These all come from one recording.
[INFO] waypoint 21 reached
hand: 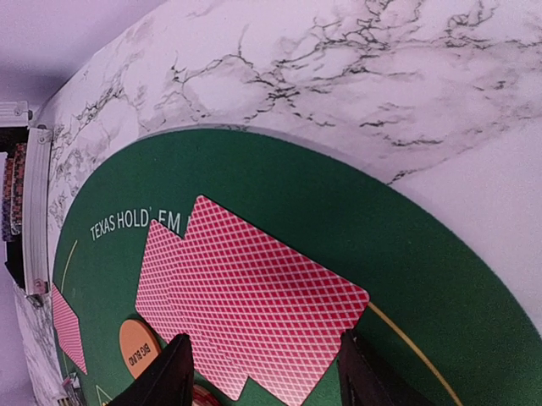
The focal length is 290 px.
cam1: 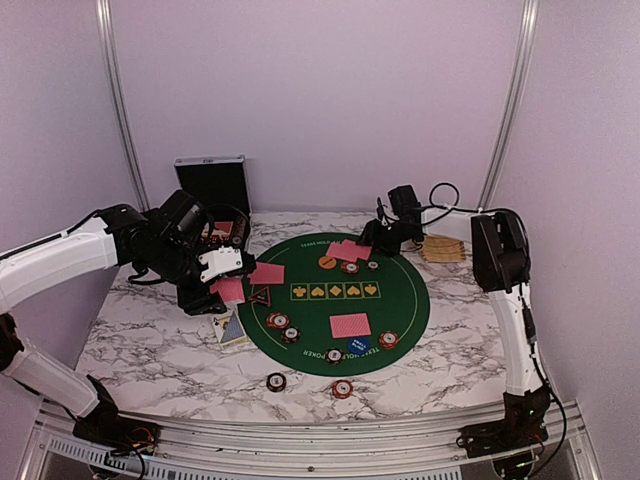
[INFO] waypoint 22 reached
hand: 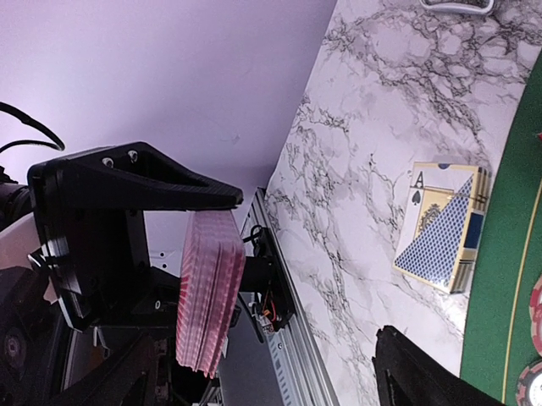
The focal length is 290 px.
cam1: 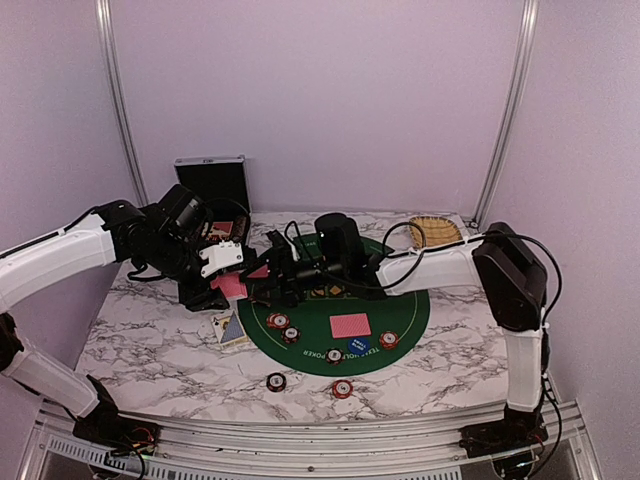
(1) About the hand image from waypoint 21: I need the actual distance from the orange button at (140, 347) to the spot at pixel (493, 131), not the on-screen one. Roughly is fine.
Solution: The orange button at (140, 347) and the spot at pixel (493, 131) sit about 0.21 metres from each other.
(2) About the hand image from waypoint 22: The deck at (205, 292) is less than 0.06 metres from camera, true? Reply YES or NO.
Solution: NO.
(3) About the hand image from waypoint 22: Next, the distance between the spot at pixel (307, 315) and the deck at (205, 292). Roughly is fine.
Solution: A string stretched from the spot at pixel (307, 315) to the deck at (205, 292) would measure 0.31 metres.
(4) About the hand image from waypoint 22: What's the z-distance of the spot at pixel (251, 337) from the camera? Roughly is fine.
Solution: The spot at pixel (251, 337) has a depth from the camera of 0.54 metres.
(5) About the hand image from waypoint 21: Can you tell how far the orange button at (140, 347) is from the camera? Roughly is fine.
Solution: The orange button at (140, 347) is at a depth of 0.16 metres.
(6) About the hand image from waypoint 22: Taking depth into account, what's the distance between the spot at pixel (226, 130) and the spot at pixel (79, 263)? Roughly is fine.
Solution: The distance from the spot at pixel (226, 130) to the spot at pixel (79, 263) is 0.47 metres.
